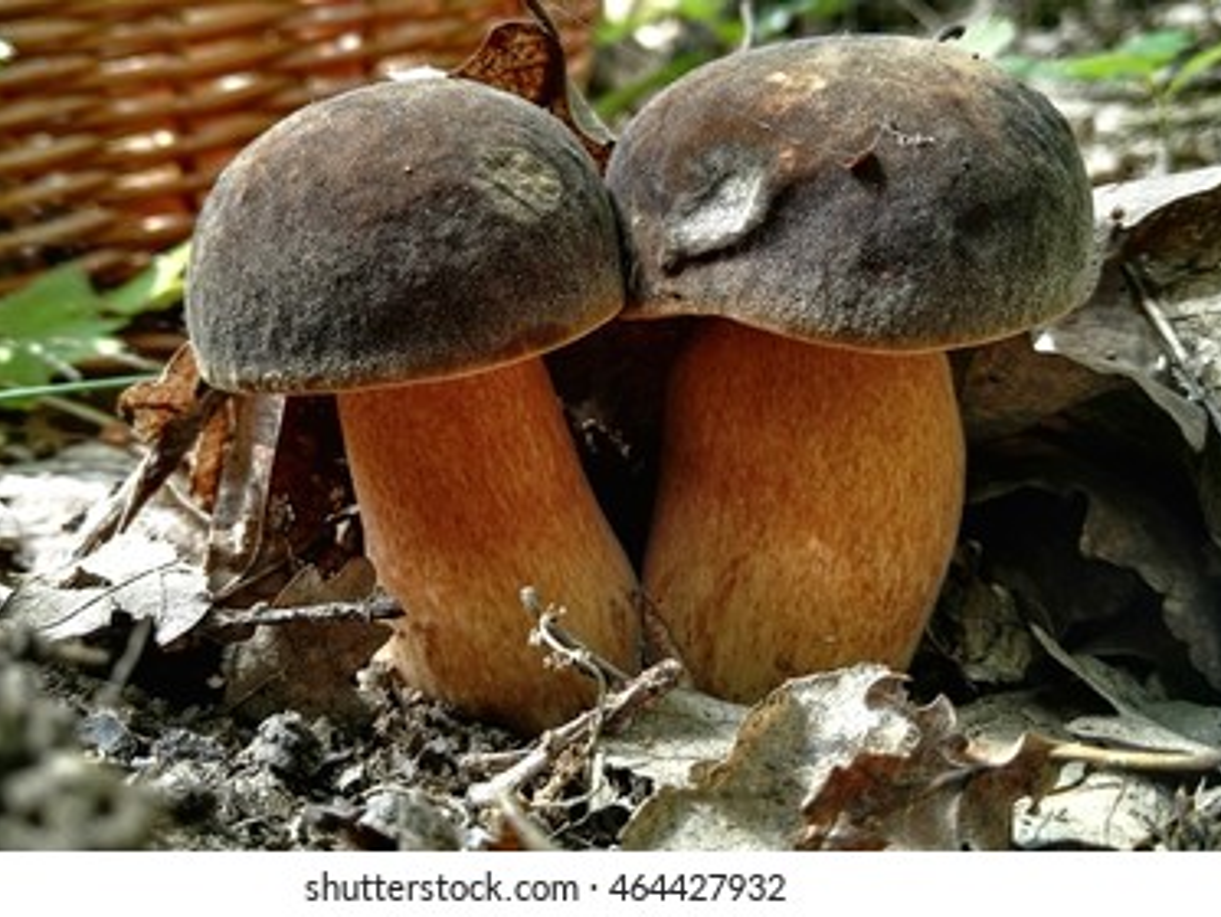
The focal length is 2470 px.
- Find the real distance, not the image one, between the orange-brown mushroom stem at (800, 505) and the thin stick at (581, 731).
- 0.066 m
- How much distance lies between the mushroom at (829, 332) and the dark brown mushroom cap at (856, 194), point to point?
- 0.021 m
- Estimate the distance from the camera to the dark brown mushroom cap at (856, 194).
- 0.369 m
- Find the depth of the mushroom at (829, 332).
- 0.368 m
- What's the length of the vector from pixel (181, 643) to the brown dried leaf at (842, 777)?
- 0.119 m
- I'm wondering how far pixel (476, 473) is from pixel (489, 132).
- 0.062 m
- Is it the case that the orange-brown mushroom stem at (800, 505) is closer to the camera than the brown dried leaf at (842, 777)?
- no
